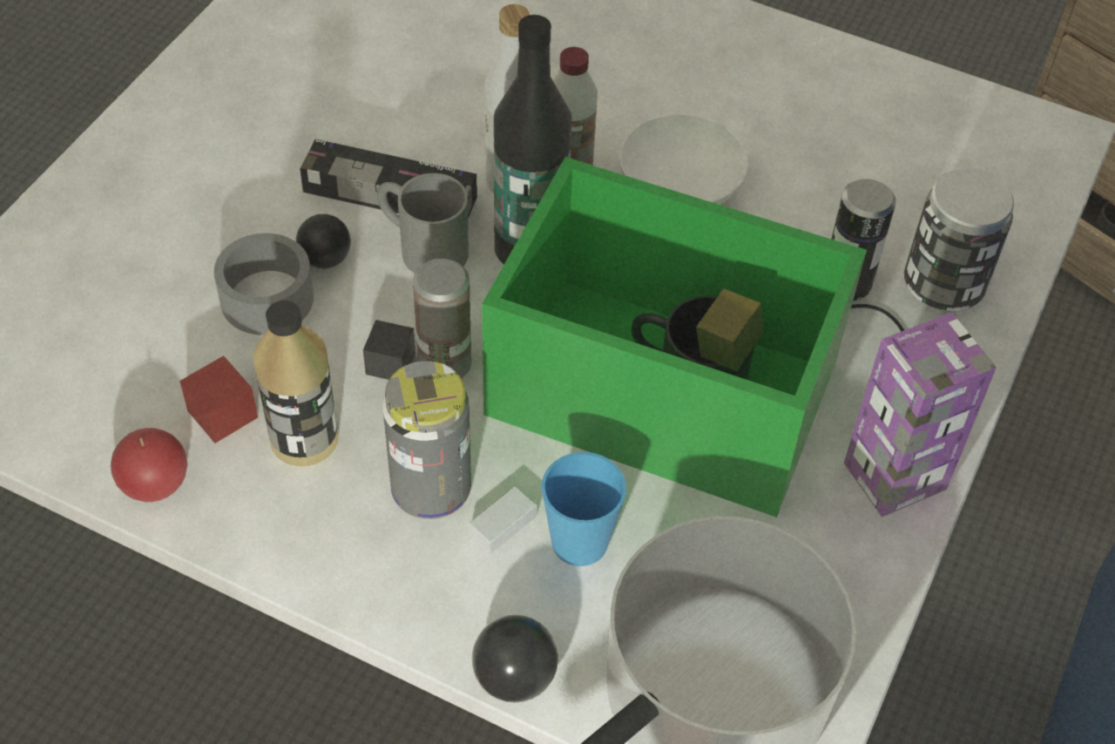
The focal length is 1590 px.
Input: how far away is the pot at (726, 639) from the camera in this shot
(Unit: cm) Spell it out.
Output: one hundred forty-one centimetres
Input: The cup at (582, 499) closer than point (1099, 45)? (yes/no)
Output: yes
Input: Relative to the camera, is point (277, 47) farther off than the bottle at (527, 136)? (yes/no)
Output: yes
